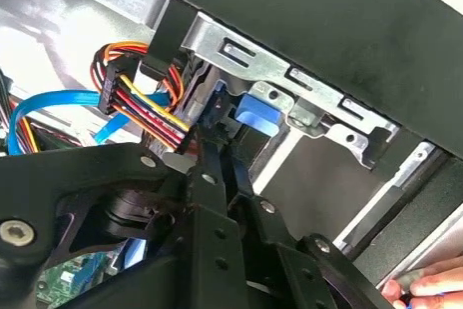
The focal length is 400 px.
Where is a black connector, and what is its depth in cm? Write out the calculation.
Pixel: (125, 64)
Edges: (106, 113), (126, 54)
Size in pixels = √((126 − 106)² + (113 − 54)²) = 62 px
Physical size ≈ 2.5 cm
Depth = focal length × physical size ÷ size in pixels = 400 × 2.5 ÷ 62 = 16.1 cm
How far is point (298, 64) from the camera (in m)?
0.124
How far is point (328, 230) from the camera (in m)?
0.185
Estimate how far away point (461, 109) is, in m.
0.131
